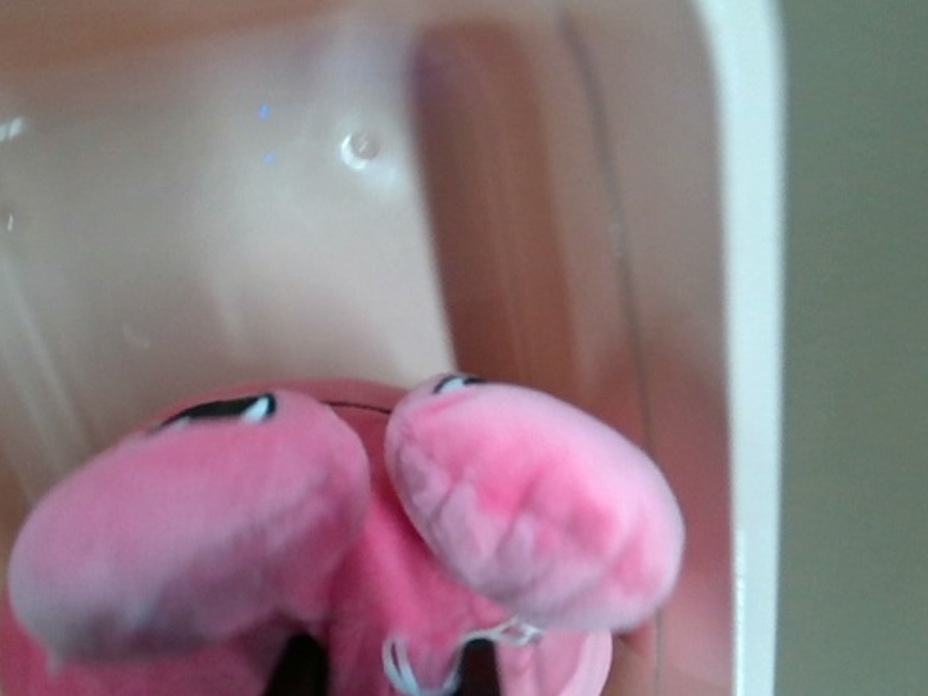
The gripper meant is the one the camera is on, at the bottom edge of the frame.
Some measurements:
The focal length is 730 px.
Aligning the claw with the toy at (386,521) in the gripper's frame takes 0cm left and 4cm up.
